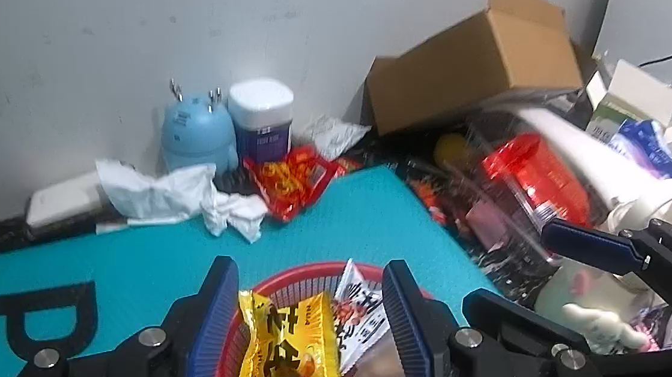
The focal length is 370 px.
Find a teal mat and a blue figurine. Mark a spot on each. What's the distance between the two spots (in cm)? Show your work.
Teal mat: pixel (320, 234), depth ~ 38.0 cm
Blue figurine: pixel (197, 135), depth ~ 36.7 cm
Offset in the image plane ~ 16.3 cm
Depth offset = 38.0 - 36.7 = 1.3 cm
Straight-line distance = sqrt(offset in the image plane**2 + depth offset**2) = sqrt(16.3**2 + 1.3**2) = 16.4 cm
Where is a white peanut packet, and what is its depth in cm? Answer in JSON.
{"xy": [361, 314], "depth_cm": 25.3}
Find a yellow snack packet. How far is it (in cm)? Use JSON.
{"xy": [286, 344], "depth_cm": 21.6}
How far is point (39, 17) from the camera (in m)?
0.273
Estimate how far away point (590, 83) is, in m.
0.417
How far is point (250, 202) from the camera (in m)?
0.372
